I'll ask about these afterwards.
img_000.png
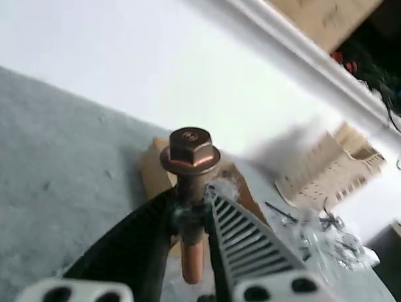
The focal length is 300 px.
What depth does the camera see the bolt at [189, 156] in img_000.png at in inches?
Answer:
4.2
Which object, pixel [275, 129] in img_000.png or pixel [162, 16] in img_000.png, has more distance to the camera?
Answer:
pixel [275, 129] in img_000.png
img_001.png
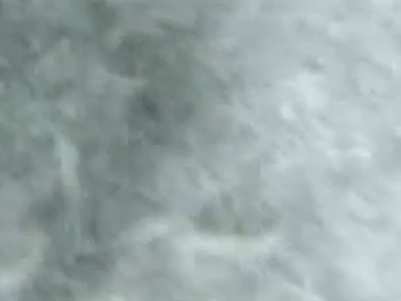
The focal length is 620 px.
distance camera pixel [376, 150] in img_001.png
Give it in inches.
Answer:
6.6
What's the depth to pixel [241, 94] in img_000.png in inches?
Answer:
24.8
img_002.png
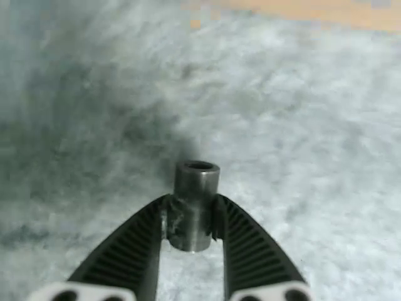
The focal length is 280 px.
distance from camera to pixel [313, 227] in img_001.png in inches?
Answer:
6.5
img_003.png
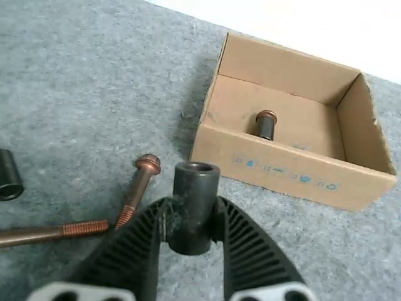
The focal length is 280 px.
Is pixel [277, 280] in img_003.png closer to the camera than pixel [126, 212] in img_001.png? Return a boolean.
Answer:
true
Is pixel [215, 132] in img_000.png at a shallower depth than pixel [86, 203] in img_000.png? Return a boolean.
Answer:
false
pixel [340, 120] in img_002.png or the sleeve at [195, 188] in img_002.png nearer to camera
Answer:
sleeve at [195, 188] in img_002.png
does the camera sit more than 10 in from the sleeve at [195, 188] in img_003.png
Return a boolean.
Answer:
false
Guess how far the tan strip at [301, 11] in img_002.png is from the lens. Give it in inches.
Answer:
5.4
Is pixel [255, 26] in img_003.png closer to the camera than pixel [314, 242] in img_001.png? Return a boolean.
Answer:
false
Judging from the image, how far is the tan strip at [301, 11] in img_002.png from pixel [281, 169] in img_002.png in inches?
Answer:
3.0
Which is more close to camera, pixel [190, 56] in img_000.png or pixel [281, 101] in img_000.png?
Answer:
pixel [190, 56] in img_000.png
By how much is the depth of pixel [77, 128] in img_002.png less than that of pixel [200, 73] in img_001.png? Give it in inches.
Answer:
0.9
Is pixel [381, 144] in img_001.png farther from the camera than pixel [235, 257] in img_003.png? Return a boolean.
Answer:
true
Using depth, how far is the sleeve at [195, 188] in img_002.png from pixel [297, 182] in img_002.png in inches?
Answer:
2.3
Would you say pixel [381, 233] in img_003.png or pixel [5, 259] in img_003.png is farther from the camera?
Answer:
pixel [381, 233] in img_003.png
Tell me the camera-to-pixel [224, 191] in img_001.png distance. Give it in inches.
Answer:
6.3
